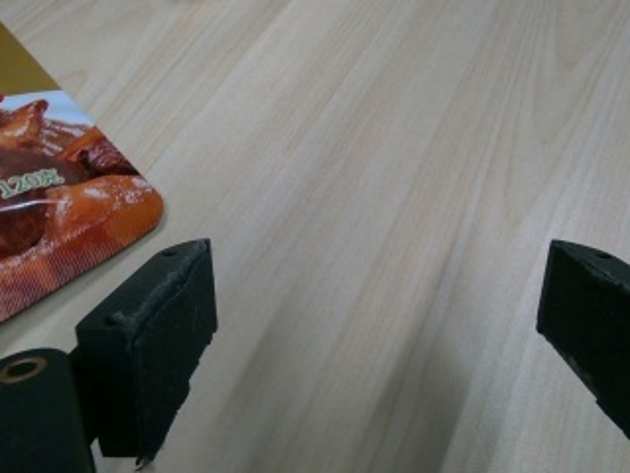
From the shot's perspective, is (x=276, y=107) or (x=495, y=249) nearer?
(x=495, y=249)

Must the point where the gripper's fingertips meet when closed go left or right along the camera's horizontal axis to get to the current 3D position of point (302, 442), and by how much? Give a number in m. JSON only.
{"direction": "left", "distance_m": 0.020}

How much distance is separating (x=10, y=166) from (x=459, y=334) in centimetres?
15.1

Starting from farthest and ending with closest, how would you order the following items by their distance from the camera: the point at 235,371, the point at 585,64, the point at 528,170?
the point at 585,64 > the point at 528,170 > the point at 235,371

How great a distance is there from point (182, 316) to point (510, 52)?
17.1 cm

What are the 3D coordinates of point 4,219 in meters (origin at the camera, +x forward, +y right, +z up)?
(0.133, -0.093, 0.005)

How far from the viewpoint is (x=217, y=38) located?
176 millimetres

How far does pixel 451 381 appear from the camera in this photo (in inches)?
4.83

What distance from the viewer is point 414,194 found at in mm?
148

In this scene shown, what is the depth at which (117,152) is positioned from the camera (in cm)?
15.2

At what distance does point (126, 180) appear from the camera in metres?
0.15

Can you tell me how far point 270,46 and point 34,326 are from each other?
5.10 inches

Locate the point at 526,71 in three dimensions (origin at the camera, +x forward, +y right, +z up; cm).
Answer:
(17.0, 8.7, 6.8)

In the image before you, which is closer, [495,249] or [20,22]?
[495,249]

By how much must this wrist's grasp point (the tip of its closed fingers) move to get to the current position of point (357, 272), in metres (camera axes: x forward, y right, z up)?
(0.023, -0.003, -0.004)

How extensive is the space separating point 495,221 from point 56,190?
0.14 m

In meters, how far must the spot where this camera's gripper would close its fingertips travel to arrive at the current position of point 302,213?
0.04

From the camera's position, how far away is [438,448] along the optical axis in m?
0.12

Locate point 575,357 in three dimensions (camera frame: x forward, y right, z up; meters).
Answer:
(0.074, 0.047, -0.022)

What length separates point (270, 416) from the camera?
119mm

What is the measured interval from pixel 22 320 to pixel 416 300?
11.8 cm

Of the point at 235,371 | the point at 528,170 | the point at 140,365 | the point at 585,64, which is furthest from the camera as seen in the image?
the point at 585,64

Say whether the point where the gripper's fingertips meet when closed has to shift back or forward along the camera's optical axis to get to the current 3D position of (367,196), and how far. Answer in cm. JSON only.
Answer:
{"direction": "forward", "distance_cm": 3.5}

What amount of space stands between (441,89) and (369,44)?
0.04 metres

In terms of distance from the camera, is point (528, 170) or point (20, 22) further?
point (20, 22)

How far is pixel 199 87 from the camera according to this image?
0.17 metres

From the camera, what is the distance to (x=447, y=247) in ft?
0.46
